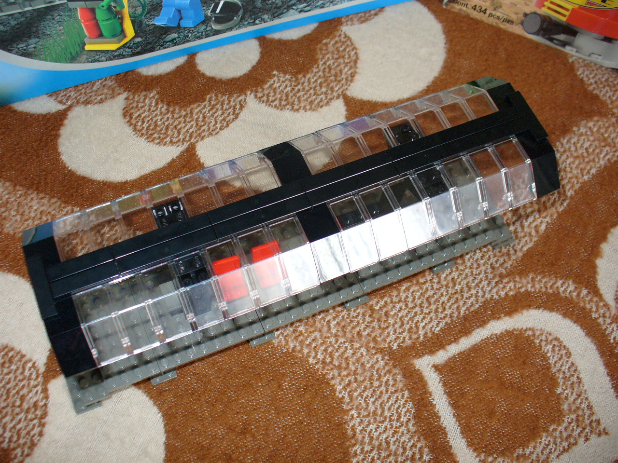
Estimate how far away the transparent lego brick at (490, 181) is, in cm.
34.4
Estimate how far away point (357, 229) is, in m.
0.318
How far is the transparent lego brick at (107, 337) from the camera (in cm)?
29.5
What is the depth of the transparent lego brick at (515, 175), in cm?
34.7
